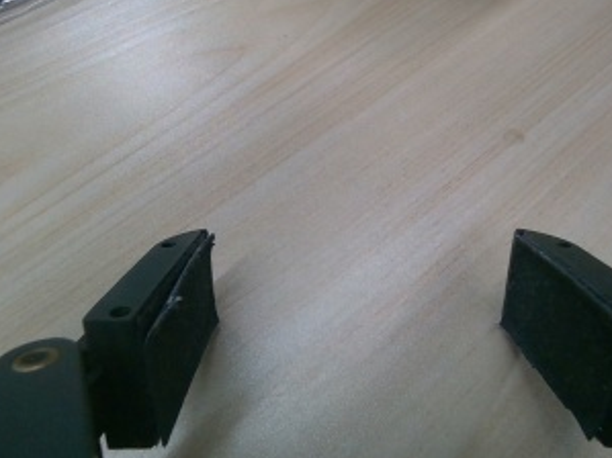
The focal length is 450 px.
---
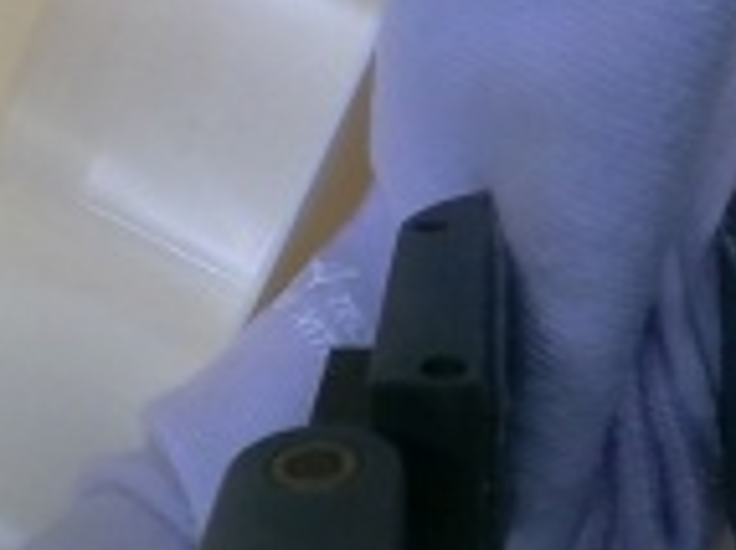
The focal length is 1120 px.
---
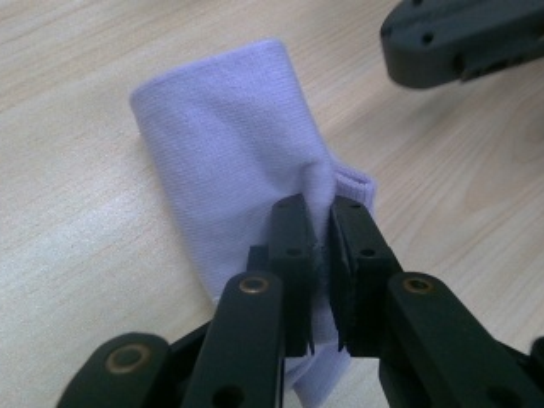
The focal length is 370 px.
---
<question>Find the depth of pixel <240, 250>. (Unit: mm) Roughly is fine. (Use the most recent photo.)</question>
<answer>Roughly 88 millimeters.</answer>
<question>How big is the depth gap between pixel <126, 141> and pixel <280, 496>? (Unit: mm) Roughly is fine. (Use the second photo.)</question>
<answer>Roughly 113 millimeters.</answer>
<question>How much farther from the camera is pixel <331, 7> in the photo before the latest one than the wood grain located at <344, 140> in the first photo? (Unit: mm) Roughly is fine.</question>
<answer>39 millimeters.</answer>
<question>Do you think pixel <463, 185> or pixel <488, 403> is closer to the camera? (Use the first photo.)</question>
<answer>Pixel <488, 403>.</answer>
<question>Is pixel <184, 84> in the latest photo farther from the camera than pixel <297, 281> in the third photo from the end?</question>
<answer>No.</answer>
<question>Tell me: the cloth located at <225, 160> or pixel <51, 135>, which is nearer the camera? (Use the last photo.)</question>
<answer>The cloth located at <225, 160>.</answer>
